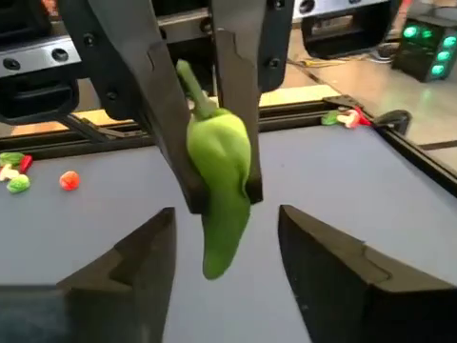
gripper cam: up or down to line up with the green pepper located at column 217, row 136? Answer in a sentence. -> To face the green pepper located at column 217, row 136 head-on, the arm should shift in its camera frame up.
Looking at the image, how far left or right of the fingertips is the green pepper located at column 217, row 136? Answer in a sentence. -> Lining my fingers up with the green pepper located at column 217, row 136 takes a sideways move of 4 millimeters to the left.
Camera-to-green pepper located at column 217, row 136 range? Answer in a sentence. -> The depth at the green pepper located at column 217, row 136 is 79 millimeters.
